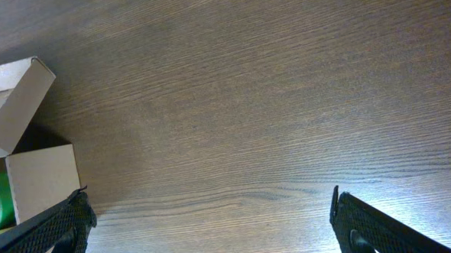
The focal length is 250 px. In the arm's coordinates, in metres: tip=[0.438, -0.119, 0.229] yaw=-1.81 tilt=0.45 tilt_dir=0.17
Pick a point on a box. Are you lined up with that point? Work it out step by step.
Box: pixel (4, 118)
Spot straight below the gripper: (249, 138)
Gap right in the picture ~ -0.279 m
Gap up in the picture ~ 0.026 m
Picture right, in the arm's axes = (cos(yaw), sin(yaw)) = (cos(-1.81), sin(-1.81)) = (-0.237, -0.972)
Picture up, in the arm's axes = (-sin(yaw), cos(yaw)) = (0.972, -0.237)
Move = gap right * picture right + gap up * picture up = -0.279 * (-0.237, -0.972) + 0.026 * (0.972, -0.237) = (0.091, 0.265) m
New position = tip + move = (0.438, -0.119) + (0.091, 0.265) = (0.529, 0.146) m
Length of the move = sqrt(0.091**2 + 0.265**2) = 0.280 m
Lined up (within 0.02 m)? 0.280 >= 0.02, so no
